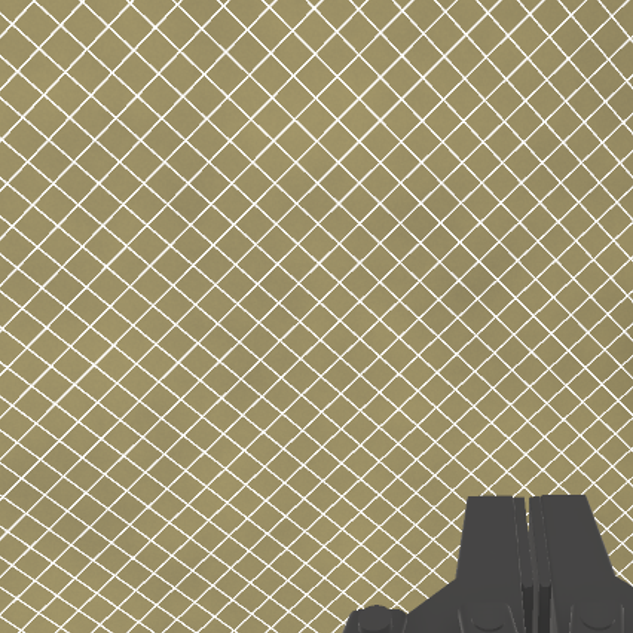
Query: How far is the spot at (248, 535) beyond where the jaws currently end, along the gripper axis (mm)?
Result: 131
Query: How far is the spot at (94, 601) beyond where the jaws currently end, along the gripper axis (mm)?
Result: 120
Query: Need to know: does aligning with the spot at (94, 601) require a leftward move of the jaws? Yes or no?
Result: yes
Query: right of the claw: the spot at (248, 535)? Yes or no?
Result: no
